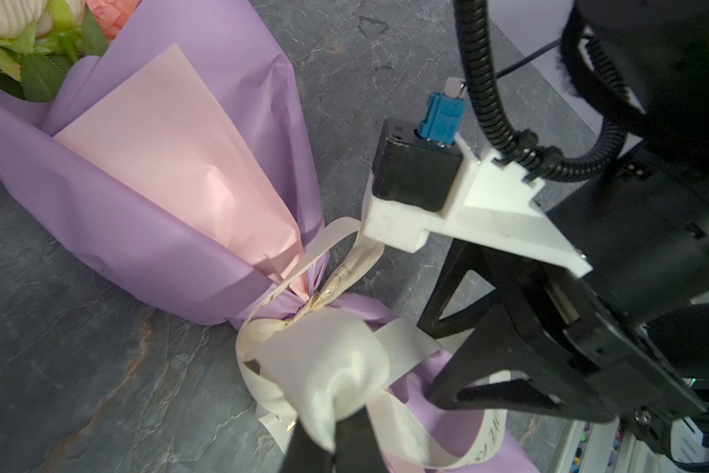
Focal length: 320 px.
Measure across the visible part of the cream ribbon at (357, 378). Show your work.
Actual span ≈ 11.3 cm
Endpoints: (276, 439), (421, 332)
Apparent span = √((421 − 276)² + (439 − 332)²) = 180 px
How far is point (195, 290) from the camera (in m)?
0.173
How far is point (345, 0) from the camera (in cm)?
40.1
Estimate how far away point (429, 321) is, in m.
0.206
